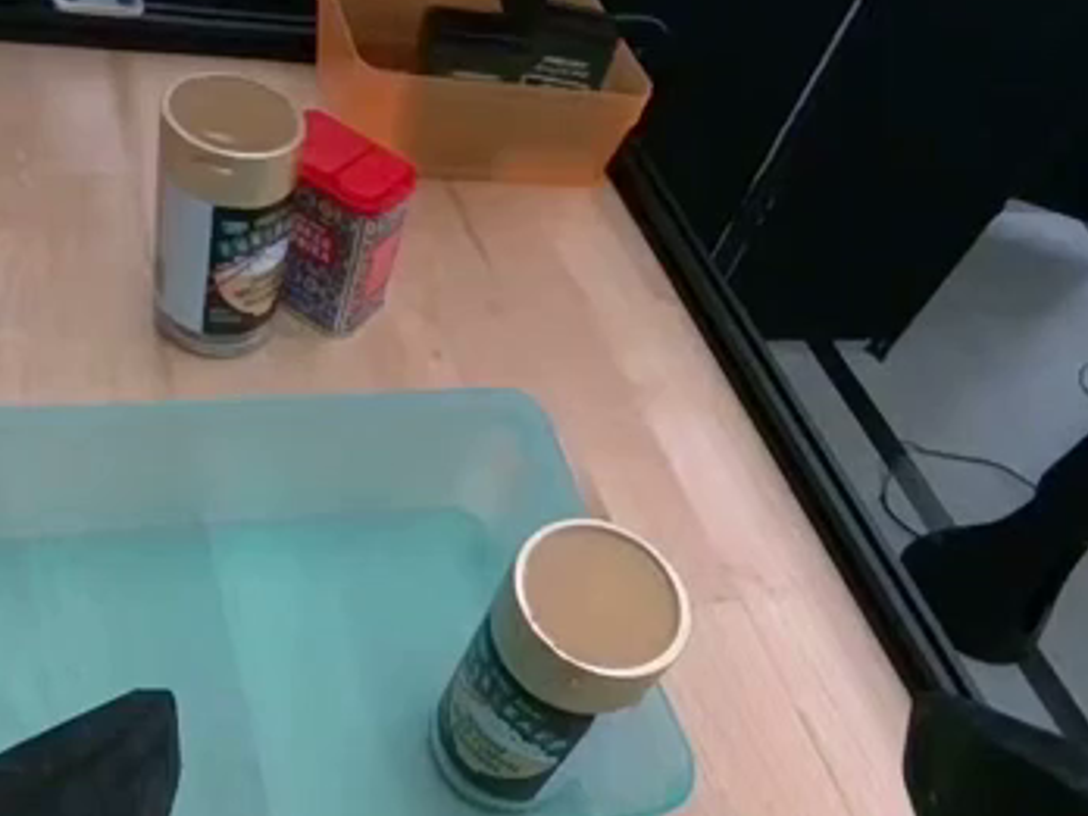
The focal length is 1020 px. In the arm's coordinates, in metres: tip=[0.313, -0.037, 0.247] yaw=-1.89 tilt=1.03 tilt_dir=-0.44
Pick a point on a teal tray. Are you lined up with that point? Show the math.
Teal tray: at (4, 486)
Spot straight below the gripper: below the image
Error right in the image ≈ -0.134 m
Error up in the image ≈ 0.195 m
Image right, in the arm's axes = (cos(yaw), sin(yaw)) = (cos(-1.89), sin(-1.89)) = (-0.314, -0.949)
Image up, in the arm's axes = (-sin(yaw), cos(yaw)) = (0.949, -0.314)
Move = error right × image right + error up × image up = -0.134 × (-0.314, -0.949) + 0.195 × (0.949, -0.314) = (0.227, 0.066) m
Target = tip + move = (0.313, -0.037) + (0.227, 0.066) = (0.540, 0.029) m
Length of the move = √(0.227² + 0.066²) = 0.236 m
Lined up (within 0.02 m)? 0.236 ≥ 0.02, so no
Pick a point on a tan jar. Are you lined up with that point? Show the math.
Tan jar: at (558, 664)
Spot straight below the gripper: below the image
Error right in the image ≈ 0.052 m
Error up in the image ≈ 0.106 m
Image right, in the arm's axes = (cos(yaw), sin(yaw)) = (cos(-1.89), sin(-1.89)) = (-0.314, -0.949)
Image up, in the arm's axes = (-sin(yaw), cos(yaw)) = (0.949, -0.314)
Move = error right × image right + error up × image up = 0.052 × (-0.314, -0.949) + 0.106 × (0.949, -0.314) = (0.084, -0.083) m
Target = tip + move = (0.313, -0.037) + (0.084, -0.083) = (0.397, -0.120) m
Length of the move = √(0.084² + (-0.083)²) = 0.118 m
Lined up (within 0.02 m)? 0.118 ≥ 0.02, so no
